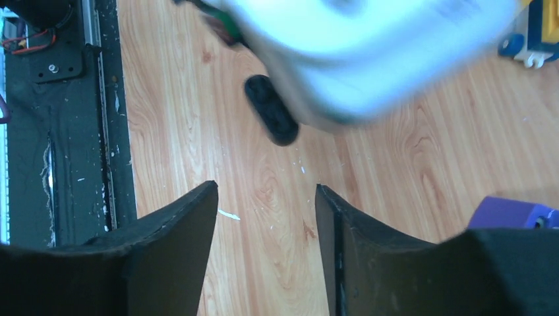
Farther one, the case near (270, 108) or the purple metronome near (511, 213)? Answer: The purple metronome is the farther one.
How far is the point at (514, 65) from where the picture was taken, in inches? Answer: That's 14.4 inches.
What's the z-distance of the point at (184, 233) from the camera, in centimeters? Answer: Estimated at 9.4 centimeters.
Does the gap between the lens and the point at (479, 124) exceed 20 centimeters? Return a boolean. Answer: True
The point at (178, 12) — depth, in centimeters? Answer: Roughly 39.3 centimeters from the viewpoint.
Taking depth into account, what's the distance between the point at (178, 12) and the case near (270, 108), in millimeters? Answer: roughly 282 millimeters
